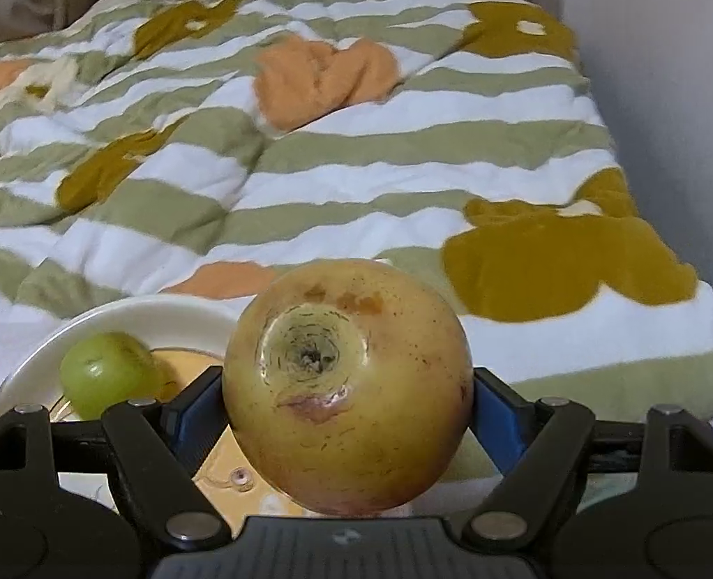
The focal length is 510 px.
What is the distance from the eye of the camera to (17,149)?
2.409 ft

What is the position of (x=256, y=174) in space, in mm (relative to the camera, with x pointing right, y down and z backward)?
(-130, -150, -661)

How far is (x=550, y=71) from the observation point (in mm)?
690

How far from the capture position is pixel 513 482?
0.07 m

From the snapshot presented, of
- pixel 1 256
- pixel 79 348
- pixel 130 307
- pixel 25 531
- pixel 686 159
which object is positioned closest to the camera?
pixel 25 531

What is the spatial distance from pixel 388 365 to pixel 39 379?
0.24 metres

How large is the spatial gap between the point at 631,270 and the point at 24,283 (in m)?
0.63

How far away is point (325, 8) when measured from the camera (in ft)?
2.99

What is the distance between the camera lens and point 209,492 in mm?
231

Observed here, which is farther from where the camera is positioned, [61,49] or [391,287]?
[61,49]

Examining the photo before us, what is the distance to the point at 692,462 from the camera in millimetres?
74

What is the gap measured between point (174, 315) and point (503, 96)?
1.893 ft

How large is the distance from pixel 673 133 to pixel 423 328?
78.1cm

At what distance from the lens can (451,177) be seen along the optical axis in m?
0.60

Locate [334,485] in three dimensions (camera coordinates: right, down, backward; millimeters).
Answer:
(-5, 43, -109)

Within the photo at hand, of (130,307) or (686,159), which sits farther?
(686,159)

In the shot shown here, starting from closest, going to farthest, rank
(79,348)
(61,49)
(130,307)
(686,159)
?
1. (79,348)
2. (130,307)
3. (686,159)
4. (61,49)

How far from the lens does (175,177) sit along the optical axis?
0.59 m

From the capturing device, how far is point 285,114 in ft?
2.26

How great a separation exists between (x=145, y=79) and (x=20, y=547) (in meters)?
0.92

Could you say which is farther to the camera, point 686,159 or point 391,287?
point 686,159

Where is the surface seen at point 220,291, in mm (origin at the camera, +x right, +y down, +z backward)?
(-131, 2, -491)

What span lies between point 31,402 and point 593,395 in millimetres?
378
